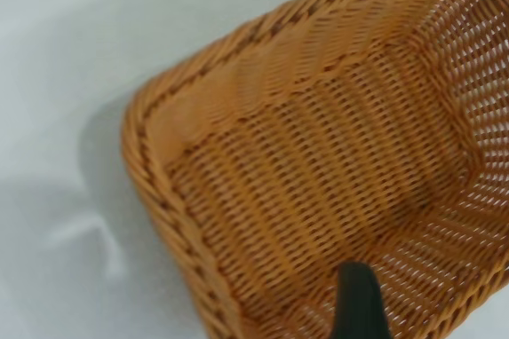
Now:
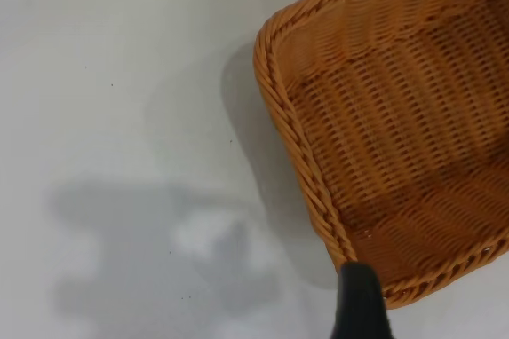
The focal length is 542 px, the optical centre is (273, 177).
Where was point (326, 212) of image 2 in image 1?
[231, 336]
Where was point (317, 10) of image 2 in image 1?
[202, 75]
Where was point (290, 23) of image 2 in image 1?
[168, 94]
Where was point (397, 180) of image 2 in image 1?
[305, 257]
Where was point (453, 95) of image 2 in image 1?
[356, 153]
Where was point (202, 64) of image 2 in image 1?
[53, 133]
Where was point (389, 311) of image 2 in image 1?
out of view
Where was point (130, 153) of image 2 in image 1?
out of view
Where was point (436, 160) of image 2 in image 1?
[344, 228]
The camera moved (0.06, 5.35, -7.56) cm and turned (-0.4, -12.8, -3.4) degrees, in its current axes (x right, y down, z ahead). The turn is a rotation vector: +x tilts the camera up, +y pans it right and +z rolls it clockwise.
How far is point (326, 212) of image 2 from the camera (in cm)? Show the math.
Match in image 1: (231, 336)
Lens distortion: small
With the camera's turn undone = (231, 336) rotated by (0.4, 12.8, 3.4) degrees = (343, 334)
Disparity in y = 334 − 212 = 122 px
Pixels from centre = 334 − 177 = 157 px
Depth = (focal length × move down − pixels from centre × move ahead) / disparity = (542 × 5.35 − 157 × (-7.56)) / 122 = (2899.7 − (-1186.92)) / 122 = 4086.62 / 122 = 33.5 cm
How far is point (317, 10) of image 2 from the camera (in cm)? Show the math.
Match in image 1: (202, 75)
Lens distortion: small
With the camera's turn undone = (202, 75) rotated by (0.4, 12.8, 3.4) degrees = (330, 71)
Disparity in y = 71 − 10 = 61 px
Pixels from centre = 71 − 177 = -106 px
Depth = (focal length × move down − pixels from centre × move ahead) / disparity = (542 × 5.35 − (-106) × (-7.56)) / 61 = (2899.7 − 801.36) / 61 = 2098.34 / 61 = 34.4 cm
